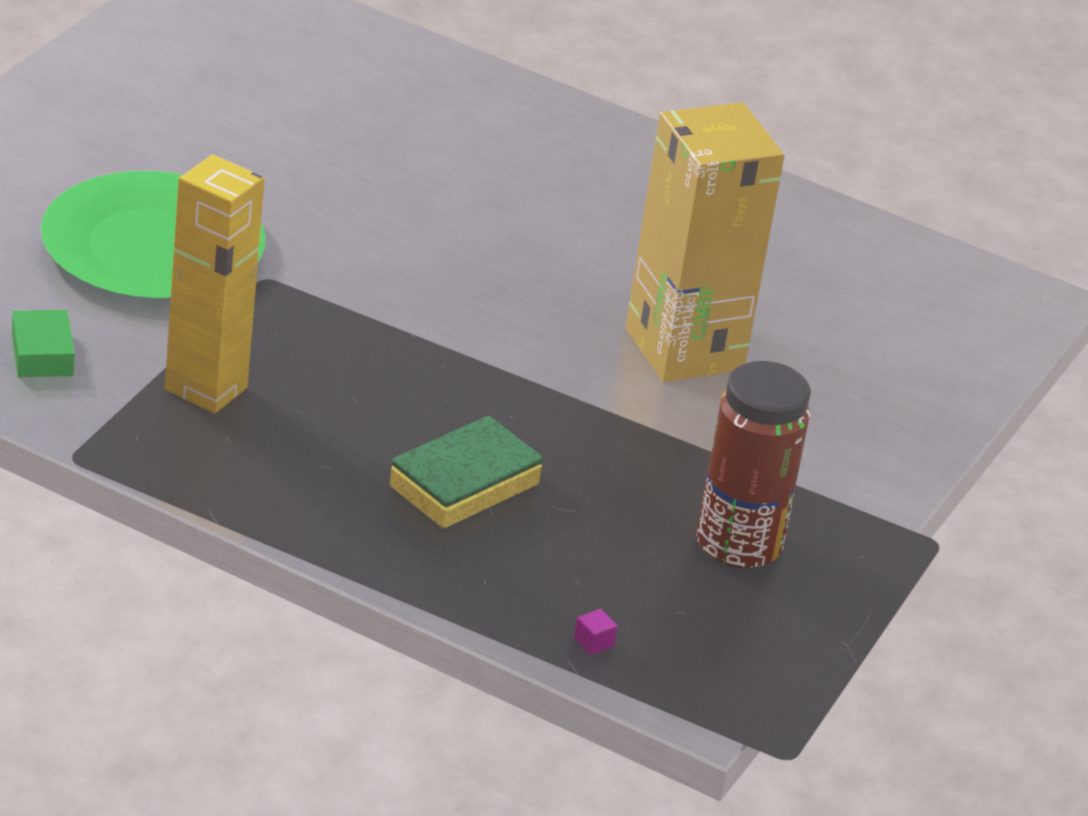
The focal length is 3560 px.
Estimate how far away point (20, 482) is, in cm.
376.6
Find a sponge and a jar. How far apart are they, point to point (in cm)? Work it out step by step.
Sponge: at (465, 471), depth: about 244.6 cm
Jar: at (754, 464), depth: about 237.6 cm
Gap in the image plane: about 19.5 cm
Depth gap = 244.6 - 237.6 = 7.0 cm
Straight-line distance = sqrt(gap in the image plane^2 + depth gap^2) = sqrt(19.5^2 + 7.0^2) = 20.7 cm
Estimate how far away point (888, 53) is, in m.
4.694
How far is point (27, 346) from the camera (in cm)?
251.1
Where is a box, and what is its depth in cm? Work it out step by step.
Pixel: (704, 240)
Edges: (682, 379), (726, 104)
Apparent size = sqrt((726 - 682)^2 + (379 - 104)^2) = 278 px
Real size: about 20.6 cm
Depth = focal length * real size / apparent size = 3560 * 20.6 / 278 = 263.8 cm
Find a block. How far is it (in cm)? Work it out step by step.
Pixel: (43, 343)
Edges: (13, 344), (73, 342)
Apparent size = sqrt((73 - 13)^2 + (344 - 342)^2) = 60 px
Real size: about 4.2 cm
Depth = focal length * real size / apparent size = 3560 * 4.2 / 60 = 249.2 cm
